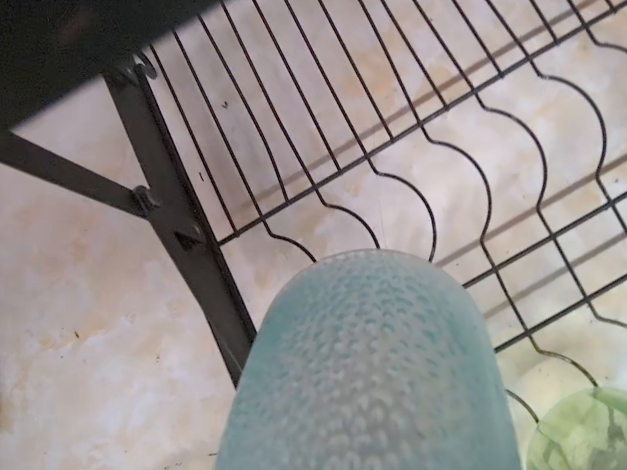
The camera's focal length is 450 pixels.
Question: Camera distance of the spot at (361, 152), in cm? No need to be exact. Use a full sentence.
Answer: The distance from the camera to the spot at (361, 152) is 28 centimetres.

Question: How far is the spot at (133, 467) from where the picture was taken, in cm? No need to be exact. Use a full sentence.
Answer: The camera is separated from the spot at (133, 467) by 29 centimetres.

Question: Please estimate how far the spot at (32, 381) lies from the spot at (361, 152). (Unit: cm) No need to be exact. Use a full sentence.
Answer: From the spot at (32, 381) to the spot at (361, 152) it is 26 centimetres.

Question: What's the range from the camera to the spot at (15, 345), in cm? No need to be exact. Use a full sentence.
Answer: From where the picture was taken, the spot at (15, 345) is about 33 centimetres away.

